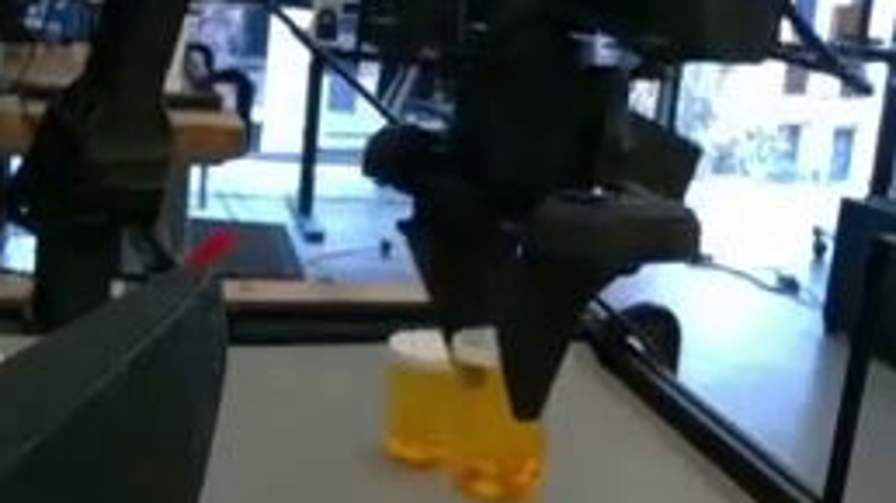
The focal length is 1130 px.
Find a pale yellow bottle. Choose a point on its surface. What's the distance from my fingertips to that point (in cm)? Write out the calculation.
Where the fingertips would meet: at (623, 330), depth ≈ 10.9 cm
Pale yellow bottle: at (428, 421), depth ≈ 58.2 cm
Forward = object depth - fingertip depth = 58.2 - 10.9 = 47.3 cm
Right of the fingertips ≈ -5.5 cm
Down from the fingertips ≈ 12.8 cm
Total distance = √(forward² + right² + down²) = √(47.3² + (-5.5)² + 12.8²) = 49.3 cm
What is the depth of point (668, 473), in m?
0.62
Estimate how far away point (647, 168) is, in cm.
44.9
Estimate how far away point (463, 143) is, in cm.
44.6
